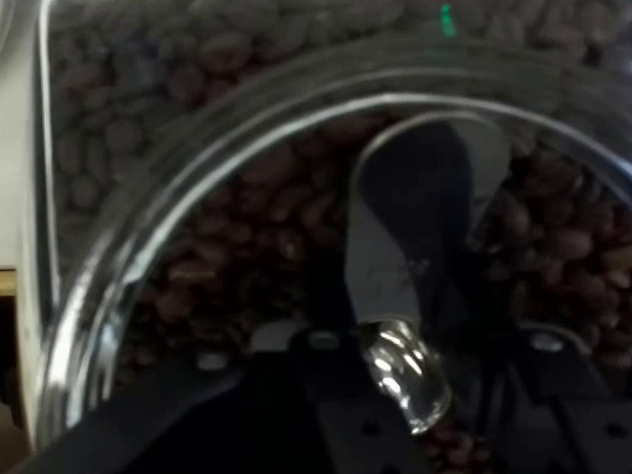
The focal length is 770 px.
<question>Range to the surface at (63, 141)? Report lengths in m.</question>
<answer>0.153 m</answer>
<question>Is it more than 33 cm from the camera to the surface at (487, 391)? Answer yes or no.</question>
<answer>no</answer>
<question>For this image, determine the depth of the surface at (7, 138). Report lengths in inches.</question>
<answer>10.4 in</answer>
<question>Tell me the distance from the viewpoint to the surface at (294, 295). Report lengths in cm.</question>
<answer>16.9 cm</answer>
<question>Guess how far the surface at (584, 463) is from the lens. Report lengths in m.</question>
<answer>0.094 m</answer>
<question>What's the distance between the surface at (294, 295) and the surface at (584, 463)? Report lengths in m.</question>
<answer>0.084 m</answer>
